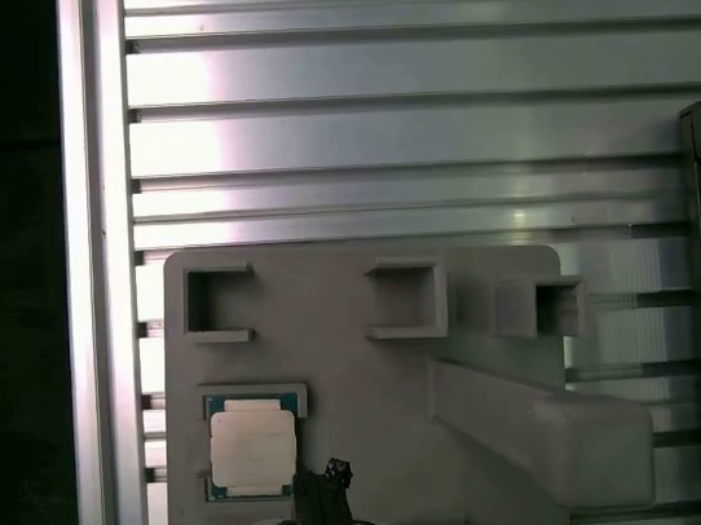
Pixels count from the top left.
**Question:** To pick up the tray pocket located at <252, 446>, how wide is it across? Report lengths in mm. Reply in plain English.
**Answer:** I'd say 45 millimetres.

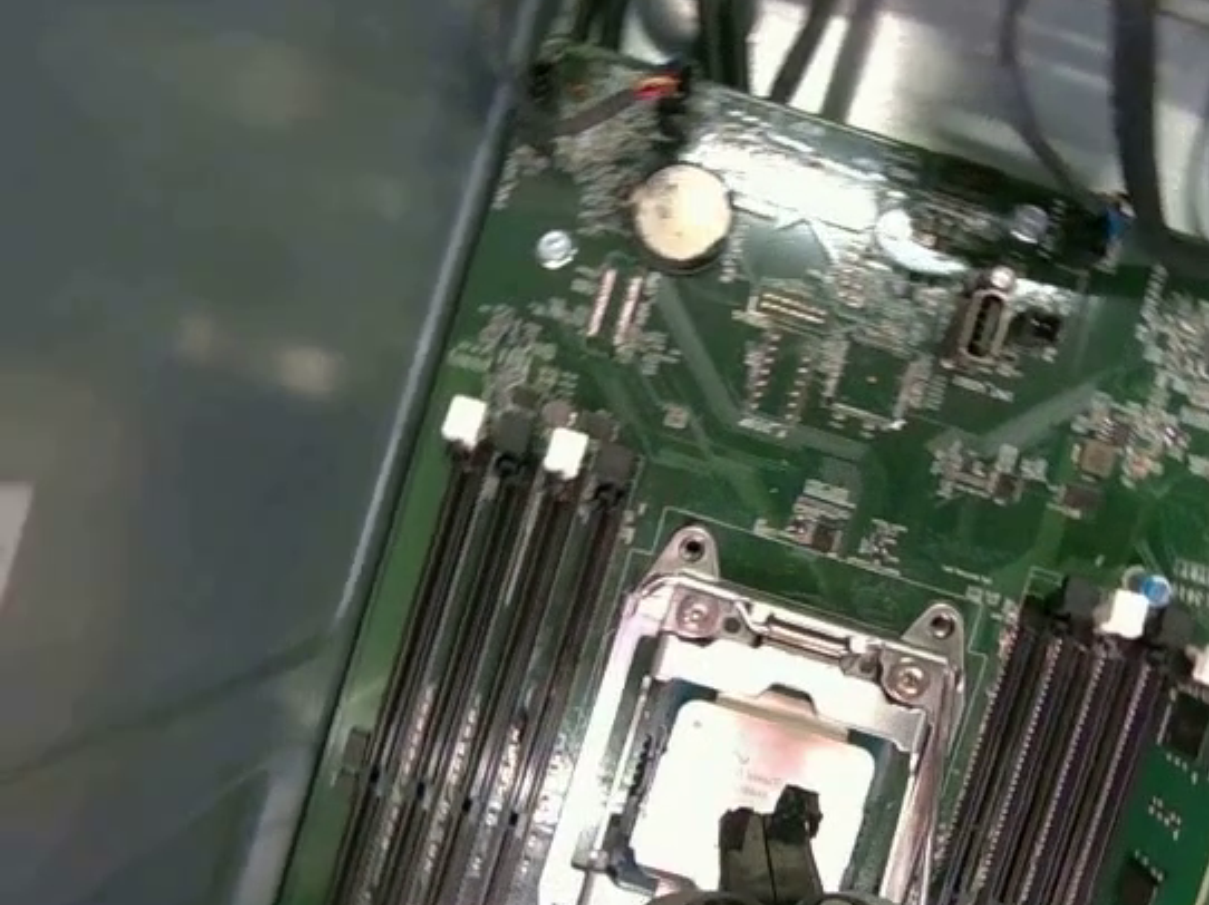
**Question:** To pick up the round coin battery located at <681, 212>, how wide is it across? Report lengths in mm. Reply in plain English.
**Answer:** I'd say 20 millimetres.

